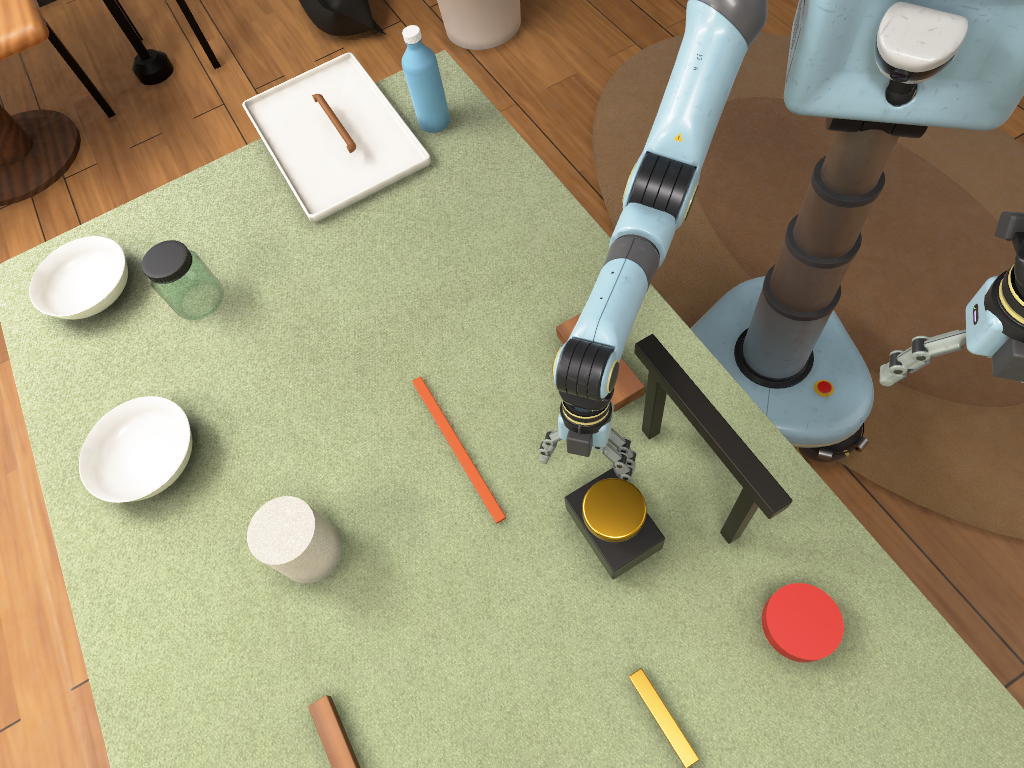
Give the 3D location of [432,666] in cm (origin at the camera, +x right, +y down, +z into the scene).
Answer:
(-11.4, 40.5, 101.4)

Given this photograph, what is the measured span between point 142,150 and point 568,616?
2.757m

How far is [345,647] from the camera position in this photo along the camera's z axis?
1040mm

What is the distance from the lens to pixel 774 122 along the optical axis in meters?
2.549

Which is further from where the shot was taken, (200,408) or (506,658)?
(200,408)

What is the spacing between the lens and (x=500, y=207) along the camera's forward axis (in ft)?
4.601

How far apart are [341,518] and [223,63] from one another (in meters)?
2.714

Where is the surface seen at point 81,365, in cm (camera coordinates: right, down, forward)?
(-81.3, -3.5, 133.7)

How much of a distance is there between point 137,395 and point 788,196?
2059 millimetres

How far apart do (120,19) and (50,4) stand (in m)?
0.966

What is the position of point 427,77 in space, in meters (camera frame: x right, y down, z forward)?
(-0.167, -0.606, 1.399)

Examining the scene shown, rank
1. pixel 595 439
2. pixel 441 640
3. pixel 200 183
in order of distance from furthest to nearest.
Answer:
1. pixel 200 183
2. pixel 441 640
3. pixel 595 439

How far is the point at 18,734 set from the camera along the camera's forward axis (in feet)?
6.102

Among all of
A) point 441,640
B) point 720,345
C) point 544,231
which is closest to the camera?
point 441,640

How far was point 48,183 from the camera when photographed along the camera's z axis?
2.830 metres

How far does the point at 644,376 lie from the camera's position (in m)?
1.192

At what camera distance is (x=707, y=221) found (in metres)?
2.378

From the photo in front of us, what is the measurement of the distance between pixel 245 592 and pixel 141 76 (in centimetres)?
279.9

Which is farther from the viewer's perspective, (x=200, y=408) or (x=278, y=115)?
(x=278, y=115)

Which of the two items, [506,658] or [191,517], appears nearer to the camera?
[506,658]

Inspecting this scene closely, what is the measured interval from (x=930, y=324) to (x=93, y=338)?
2184 millimetres

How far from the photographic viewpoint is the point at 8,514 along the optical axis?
216.7 centimetres

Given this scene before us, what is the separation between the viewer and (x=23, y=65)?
3241mm
